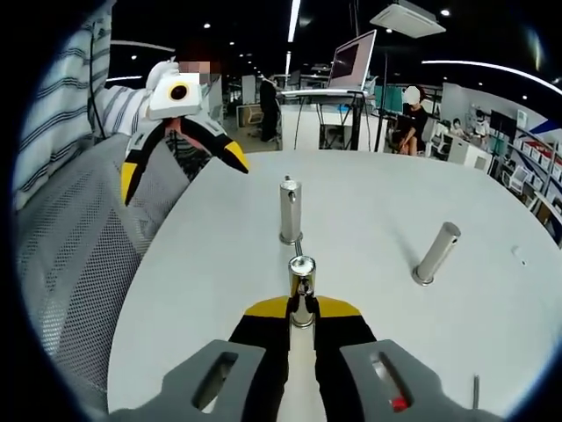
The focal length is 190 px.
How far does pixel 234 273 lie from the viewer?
0.531ft

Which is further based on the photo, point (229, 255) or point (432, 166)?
point (432, 166)

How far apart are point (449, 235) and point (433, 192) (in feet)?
0.87

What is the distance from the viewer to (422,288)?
0.455 ft

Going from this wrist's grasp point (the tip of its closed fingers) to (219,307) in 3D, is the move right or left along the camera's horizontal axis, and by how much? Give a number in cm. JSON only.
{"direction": "left", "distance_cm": 6.5}

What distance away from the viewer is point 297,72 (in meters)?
3.71

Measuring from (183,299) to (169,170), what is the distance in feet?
0.85

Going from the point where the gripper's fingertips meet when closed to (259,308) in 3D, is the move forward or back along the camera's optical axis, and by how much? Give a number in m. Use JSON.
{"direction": "back", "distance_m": 0.032}

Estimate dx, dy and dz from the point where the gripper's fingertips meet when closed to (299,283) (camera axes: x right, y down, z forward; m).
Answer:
(-0.001, -0.025, -0.029)

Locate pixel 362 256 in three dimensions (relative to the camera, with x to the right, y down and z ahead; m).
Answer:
(0.071, 0.042, 0.179)

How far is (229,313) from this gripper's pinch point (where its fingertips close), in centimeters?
5.7

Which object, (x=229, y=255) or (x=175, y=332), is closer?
(x=175, y=332)

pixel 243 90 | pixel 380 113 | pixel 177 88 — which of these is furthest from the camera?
pixel 243 90

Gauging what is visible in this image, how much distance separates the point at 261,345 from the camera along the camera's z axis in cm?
6.0

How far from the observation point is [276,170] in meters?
0.36

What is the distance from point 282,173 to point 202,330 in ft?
0.97

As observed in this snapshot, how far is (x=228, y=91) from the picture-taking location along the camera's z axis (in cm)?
364.9

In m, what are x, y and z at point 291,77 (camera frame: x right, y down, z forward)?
(-0.024, -3.511, 3.813)

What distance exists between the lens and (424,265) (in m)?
0.14

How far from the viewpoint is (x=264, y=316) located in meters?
0.09

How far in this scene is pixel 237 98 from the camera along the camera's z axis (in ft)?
12.45

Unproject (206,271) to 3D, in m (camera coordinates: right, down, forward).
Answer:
(-0.084, 0.055, 0.162)

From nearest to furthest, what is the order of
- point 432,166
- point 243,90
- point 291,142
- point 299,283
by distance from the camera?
point 299,283
point 432,166
point 291,142
point 243,90

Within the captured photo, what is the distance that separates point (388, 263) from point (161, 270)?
0.24 metres

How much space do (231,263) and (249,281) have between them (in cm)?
3.0

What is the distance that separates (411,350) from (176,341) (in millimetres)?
184
